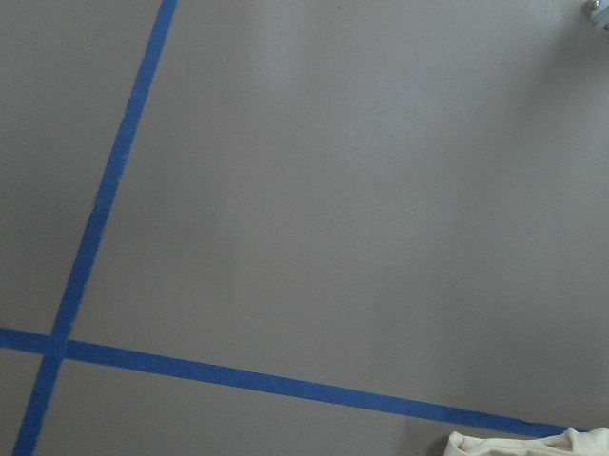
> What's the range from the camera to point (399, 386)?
11.2 inches
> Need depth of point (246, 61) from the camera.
12.2 inches
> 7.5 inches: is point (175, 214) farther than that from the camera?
yes
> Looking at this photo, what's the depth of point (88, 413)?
9.2 inches
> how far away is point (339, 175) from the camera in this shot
12.2 inches
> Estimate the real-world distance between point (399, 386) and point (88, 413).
7.2 inches
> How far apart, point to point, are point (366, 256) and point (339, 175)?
2.4 inches
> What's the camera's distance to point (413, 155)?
13.0 inches
